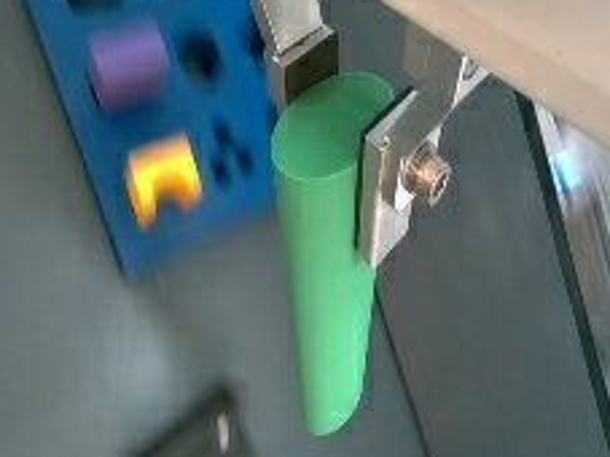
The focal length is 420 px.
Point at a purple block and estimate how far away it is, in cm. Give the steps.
Pixel: (127, 65)
Edge pixels: (93, 77), (164, 53)
Size in pixels = sqrt((164 - 93)^2 + (77 - 53)^2) = 75 px
Real size: about 5.5 cm
Distance from the camera = focal length * real size / size in pixels = 420 * 5.5 / 75 = 30.8 cm
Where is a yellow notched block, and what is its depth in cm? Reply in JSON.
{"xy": [167, 168], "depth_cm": 33.3}
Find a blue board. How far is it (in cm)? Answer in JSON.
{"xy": [216, 90], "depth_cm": 40.7}
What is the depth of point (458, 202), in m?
0.486
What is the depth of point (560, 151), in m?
0.596
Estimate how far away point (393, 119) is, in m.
0.115
